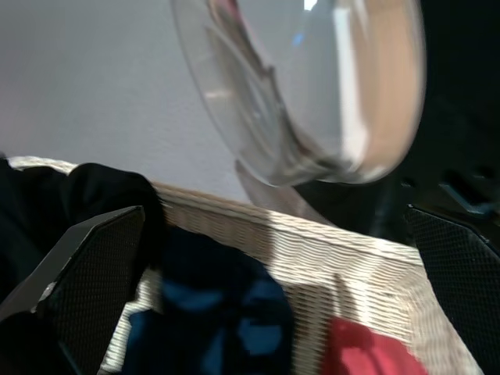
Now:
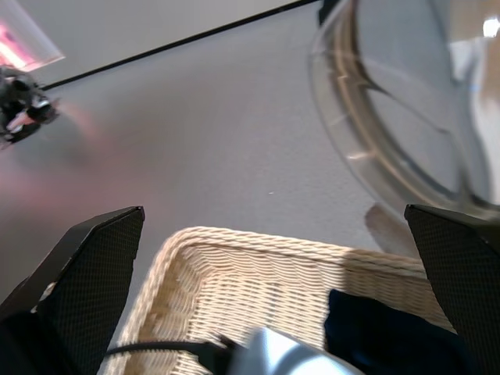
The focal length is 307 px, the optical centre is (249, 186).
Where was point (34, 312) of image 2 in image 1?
on the gripper
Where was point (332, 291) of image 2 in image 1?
[172, 226]
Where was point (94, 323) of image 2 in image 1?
on the gripper
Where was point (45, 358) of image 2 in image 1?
on the gripper
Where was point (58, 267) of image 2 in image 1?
on the gripper
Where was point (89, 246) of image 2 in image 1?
on the gripper
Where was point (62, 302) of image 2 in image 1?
on the gripper
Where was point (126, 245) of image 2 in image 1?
on the gripper
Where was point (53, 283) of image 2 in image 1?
on the gripper
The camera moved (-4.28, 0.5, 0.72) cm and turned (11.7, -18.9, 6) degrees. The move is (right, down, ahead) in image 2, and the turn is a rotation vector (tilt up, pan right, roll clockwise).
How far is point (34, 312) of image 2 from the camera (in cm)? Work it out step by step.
Match in image 1: it moves with the camera, so can't triangulate
Depth ≈ 5.6 cm
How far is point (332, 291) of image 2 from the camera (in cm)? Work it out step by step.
Match in image 1: (172, 226)
Lens distortion: small
With the camera's turn undone = (172, 226) rotated by (-11.7, 18.9, -6) degrees = (282, 294)
Disparity in x = 282 - 332 = -50 px
Pixels from centre = 282 - 249 = 33 px
Depth = (focal length * move right - pixels from centre * move ahead) / disparity = (307 * (-4.28) - 33 * 0.72) / (-50) = (-1313.96 - 23.76) / (-50) = -1337.72 / (-50) = 26.8 cm
